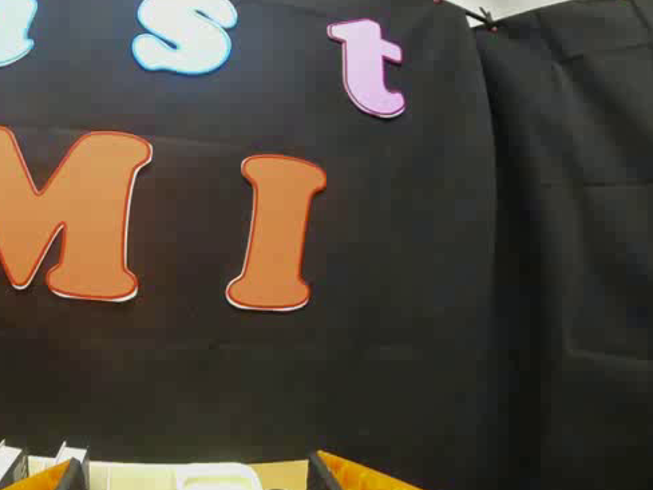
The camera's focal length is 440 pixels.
the spot at (x=106, y=486) z distance from camera = 41.5 centimetres
the spot at (x=196, y=263) z distance from camera = 70.6 centimetres
viewer distance to the spot at (x=406, y=89) = 92.9 centimetres
